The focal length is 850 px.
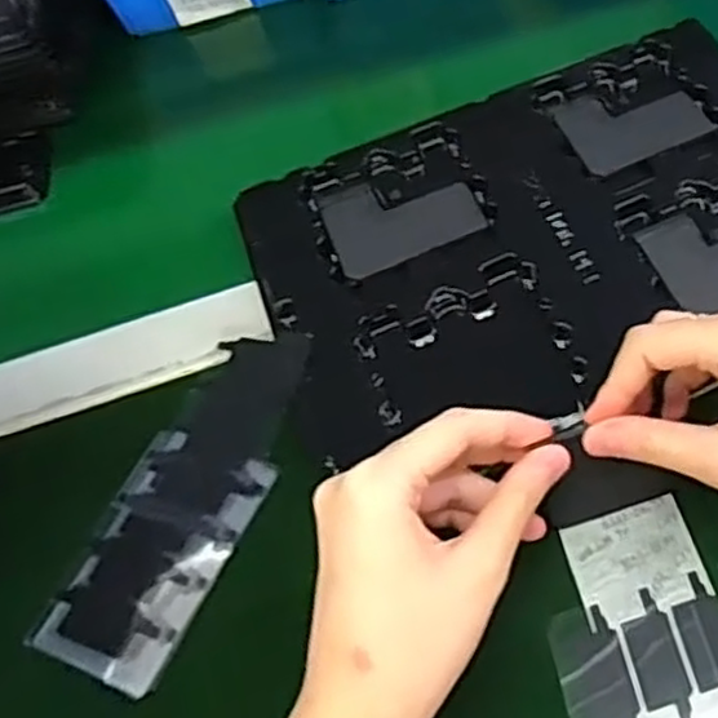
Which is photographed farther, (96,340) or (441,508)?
(96,340)

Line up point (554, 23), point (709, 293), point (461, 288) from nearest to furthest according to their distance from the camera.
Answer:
point (709, 293)
point (461, 288)
point (554, 23)

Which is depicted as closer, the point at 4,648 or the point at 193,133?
the point at 4,648

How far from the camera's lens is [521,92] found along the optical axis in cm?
47.8

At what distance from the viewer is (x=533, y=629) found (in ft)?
1.193

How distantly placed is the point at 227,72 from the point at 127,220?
0.132 meters

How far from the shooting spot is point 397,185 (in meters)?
0.479

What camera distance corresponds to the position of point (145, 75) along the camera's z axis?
63.4 cm

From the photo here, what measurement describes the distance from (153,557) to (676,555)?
0.233m

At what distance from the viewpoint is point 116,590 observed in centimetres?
43.6

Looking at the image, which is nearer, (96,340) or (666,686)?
(666,686)

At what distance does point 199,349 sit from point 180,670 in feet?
0.485

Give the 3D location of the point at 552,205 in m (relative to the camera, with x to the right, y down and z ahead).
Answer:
(0.101, -0.080, 0.433)

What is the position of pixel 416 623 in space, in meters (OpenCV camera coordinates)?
(0.023, 0.086, 0.309)

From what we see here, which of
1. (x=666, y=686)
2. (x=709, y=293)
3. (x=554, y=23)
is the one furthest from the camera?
(x=554, y=23)

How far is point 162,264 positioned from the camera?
70.2cm

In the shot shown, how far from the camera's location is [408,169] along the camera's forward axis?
1.589ft

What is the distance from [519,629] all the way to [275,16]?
457 millimetres

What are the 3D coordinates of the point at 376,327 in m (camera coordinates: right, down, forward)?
(0.011, -0.017, 0.435)

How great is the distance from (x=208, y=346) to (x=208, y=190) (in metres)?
0.252

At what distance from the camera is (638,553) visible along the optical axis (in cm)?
36.7

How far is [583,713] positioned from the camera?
34.6 cm

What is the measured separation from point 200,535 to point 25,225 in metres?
0.321
